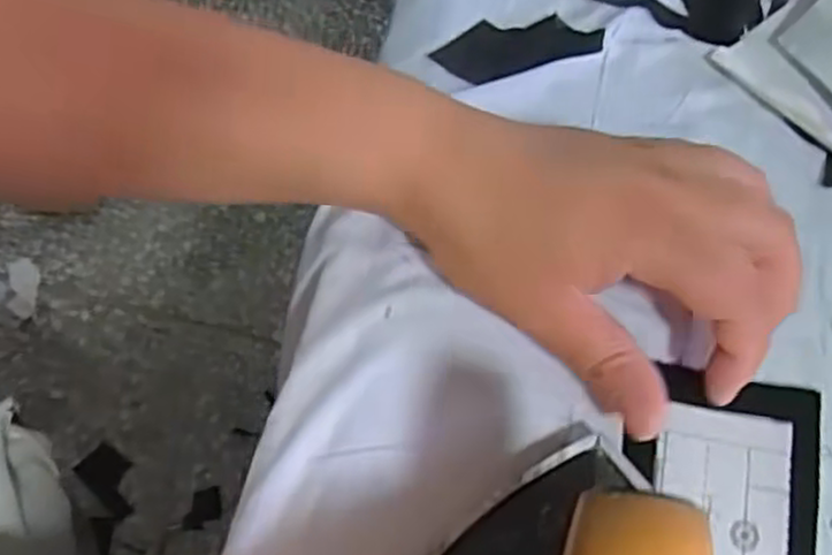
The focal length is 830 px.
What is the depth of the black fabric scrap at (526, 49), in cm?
33.5
